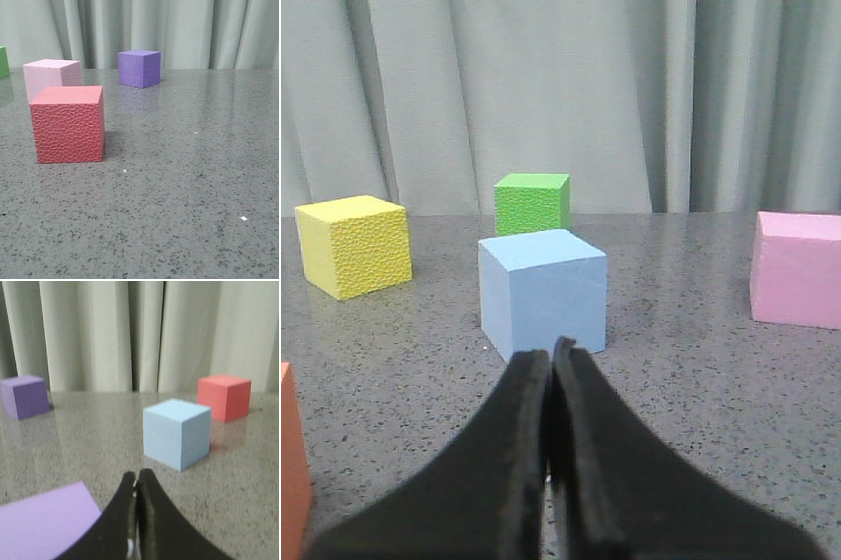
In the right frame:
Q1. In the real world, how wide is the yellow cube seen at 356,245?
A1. 86 mm

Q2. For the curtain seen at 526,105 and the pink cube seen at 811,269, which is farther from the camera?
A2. The curtain

